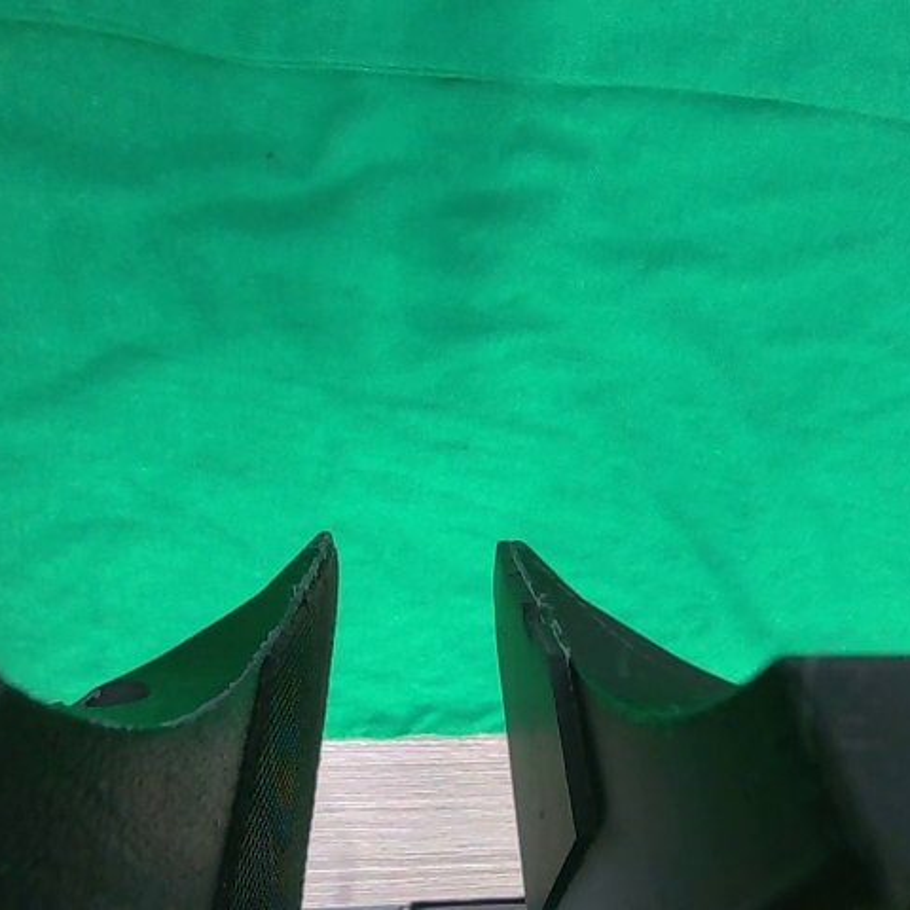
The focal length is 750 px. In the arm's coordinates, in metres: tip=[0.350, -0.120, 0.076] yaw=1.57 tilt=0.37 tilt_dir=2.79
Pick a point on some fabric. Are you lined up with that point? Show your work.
Fabric: at (656, 292)
Where the gripper would land: (392, 412)
Error right in the picture ≈ 0.069 m
Error up in the picture ≈ 0.031 m
Picture right, in the arm's axes = (cos(yaw), sin(yaw)) = (cos(1.57), sin(1.57)) = (0.001, 1.000)
Picture up, in the arm's axes = (-sin(yaw), cos(yaw)) = (-1.000, 0.001)
Move = error right × picture right + error up × picture up = 0.069 × (0.001, 1.000) + 0.031 × (-1.000, 0.001) = (-0.031, 0.069) m
Goal = tip + move = (0.350, -0.120) + (-0.031, 0.069) = (0.319, -0.051) m
Distance to move = √((-0.031)² + 0.069²) = 0.076 m
Lined up (within 0.02 m)? 0.076 ≥ 0.02, so no
